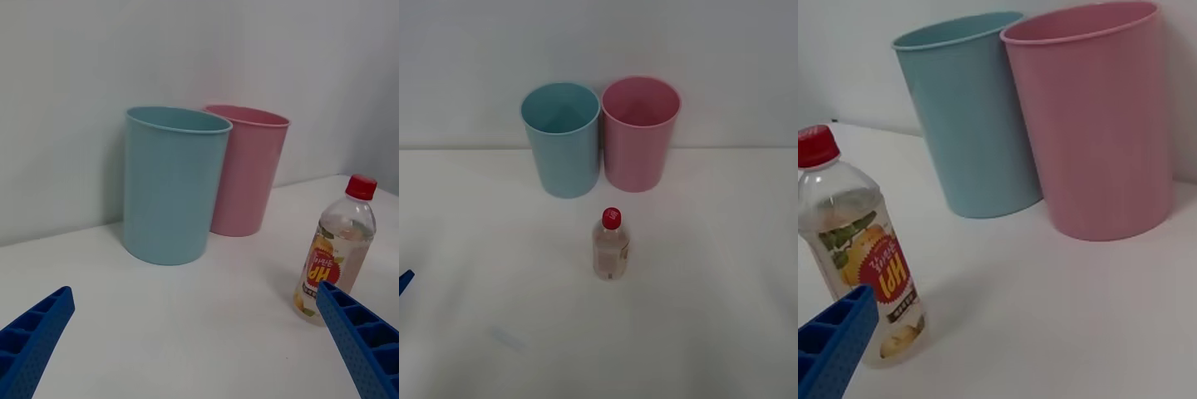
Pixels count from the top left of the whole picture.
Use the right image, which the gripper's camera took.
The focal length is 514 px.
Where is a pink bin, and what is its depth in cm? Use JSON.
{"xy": [1092, 117], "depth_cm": 49.1}
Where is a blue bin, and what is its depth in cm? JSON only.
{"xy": [973, 116], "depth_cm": 58.0}
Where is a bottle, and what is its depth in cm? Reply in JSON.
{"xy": [859, 265], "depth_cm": 39.9}
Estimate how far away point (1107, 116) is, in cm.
49.1
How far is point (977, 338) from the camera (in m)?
0.452
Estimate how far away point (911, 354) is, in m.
0.447
